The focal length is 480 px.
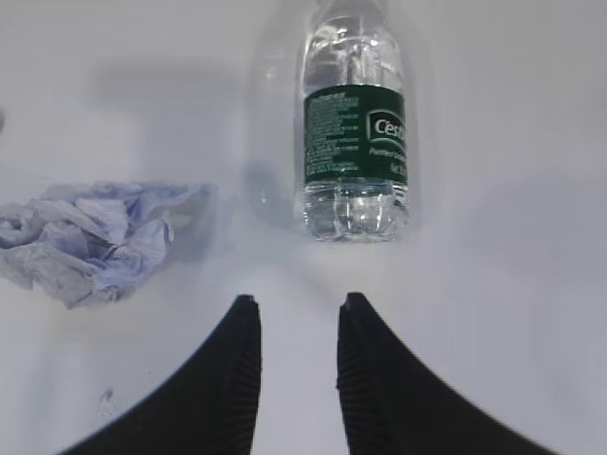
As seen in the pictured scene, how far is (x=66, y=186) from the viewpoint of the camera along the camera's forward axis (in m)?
0.29

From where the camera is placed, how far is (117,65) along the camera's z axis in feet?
1.01

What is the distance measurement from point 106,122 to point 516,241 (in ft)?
0.90

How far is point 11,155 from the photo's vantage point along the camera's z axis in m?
0.29

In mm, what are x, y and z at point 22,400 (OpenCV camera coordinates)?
(-159, 97, 276)

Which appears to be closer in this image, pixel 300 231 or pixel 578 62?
pixel 300 231

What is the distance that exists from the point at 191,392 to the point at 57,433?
0.25 m

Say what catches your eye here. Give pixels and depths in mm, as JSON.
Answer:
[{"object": "paper", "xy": [82, 237], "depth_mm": 258}, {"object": "bottle", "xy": [358, 129], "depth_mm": 257}]

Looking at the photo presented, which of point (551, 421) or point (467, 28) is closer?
point (551, 421)

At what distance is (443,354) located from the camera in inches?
11.83

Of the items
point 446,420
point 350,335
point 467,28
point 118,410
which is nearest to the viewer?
point 446,420

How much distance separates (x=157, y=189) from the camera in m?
0.29

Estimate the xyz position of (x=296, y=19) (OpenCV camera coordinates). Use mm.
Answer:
(-5, -144, 326)

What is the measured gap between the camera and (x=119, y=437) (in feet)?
0.21

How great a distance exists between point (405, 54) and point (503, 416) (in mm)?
243

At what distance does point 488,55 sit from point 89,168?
0.28 meters

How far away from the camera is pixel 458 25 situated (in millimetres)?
335

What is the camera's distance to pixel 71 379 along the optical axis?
0.28 m
